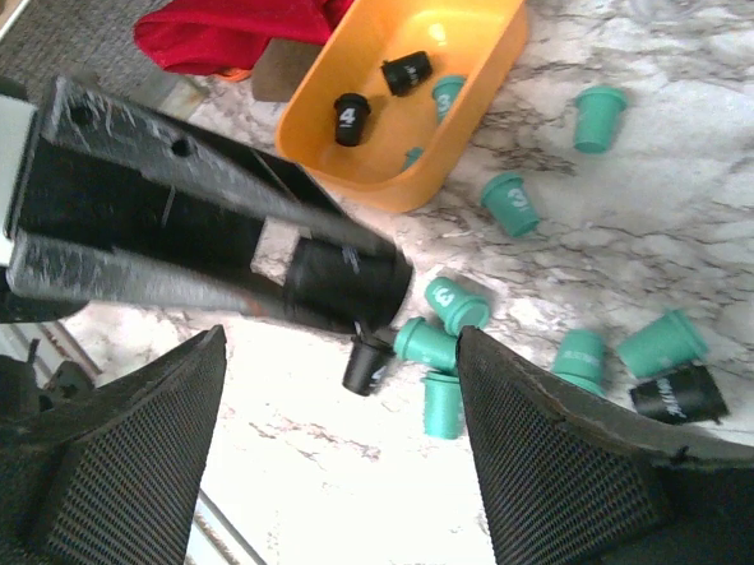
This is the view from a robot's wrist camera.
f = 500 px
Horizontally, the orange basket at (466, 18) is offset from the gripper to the right.
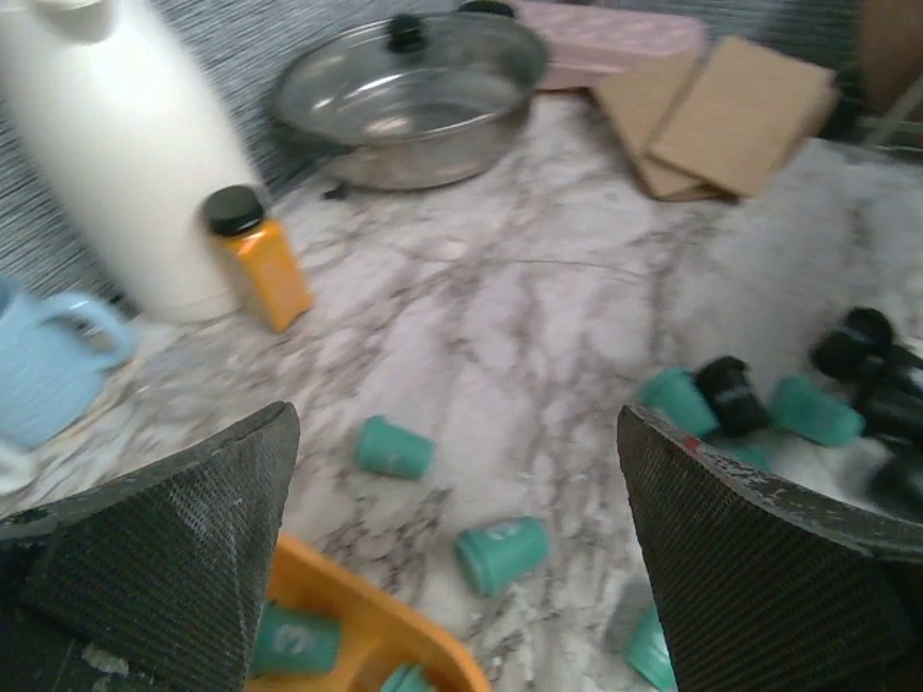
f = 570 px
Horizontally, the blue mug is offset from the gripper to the left.
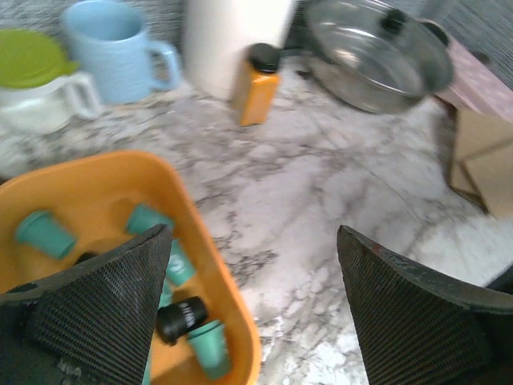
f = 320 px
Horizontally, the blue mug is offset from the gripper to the left.
